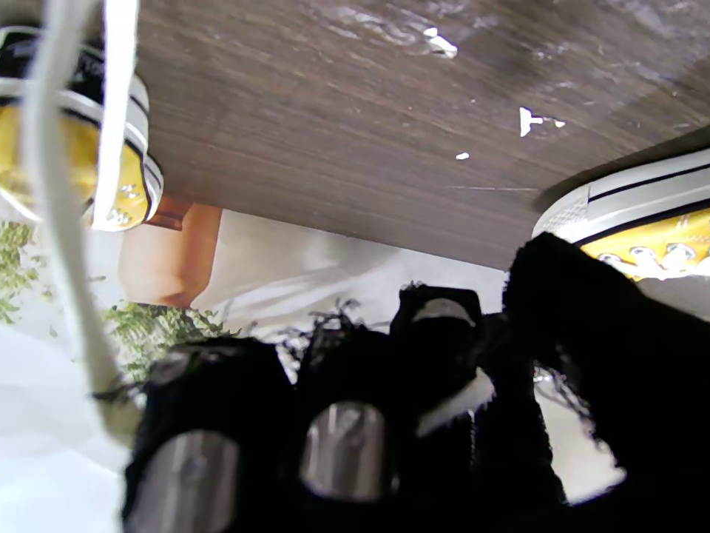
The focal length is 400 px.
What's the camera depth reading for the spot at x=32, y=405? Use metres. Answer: 0.363
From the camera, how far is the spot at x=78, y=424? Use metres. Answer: 0.378
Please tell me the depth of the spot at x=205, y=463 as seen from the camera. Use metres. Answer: 0.060
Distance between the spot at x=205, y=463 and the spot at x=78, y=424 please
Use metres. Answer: 0.412
